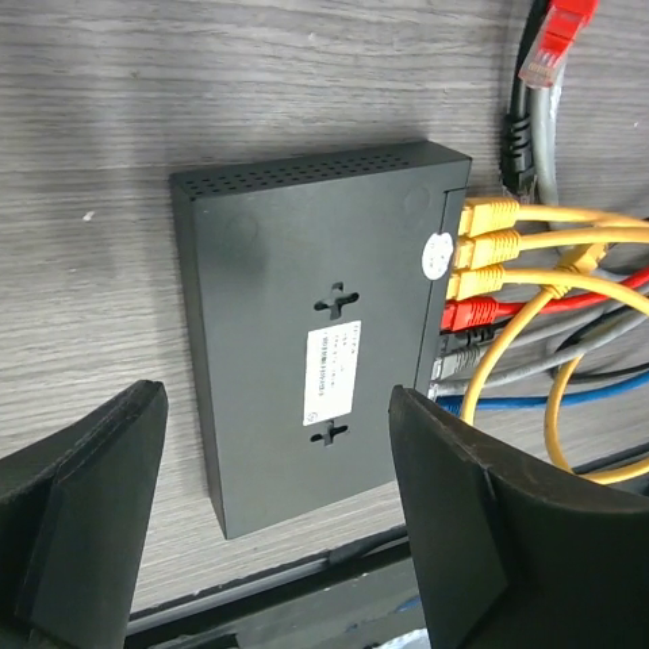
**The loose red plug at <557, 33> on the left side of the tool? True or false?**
false

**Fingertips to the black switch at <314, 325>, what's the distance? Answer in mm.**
46 mm

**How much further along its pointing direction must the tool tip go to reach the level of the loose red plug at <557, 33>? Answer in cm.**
9.9 cm

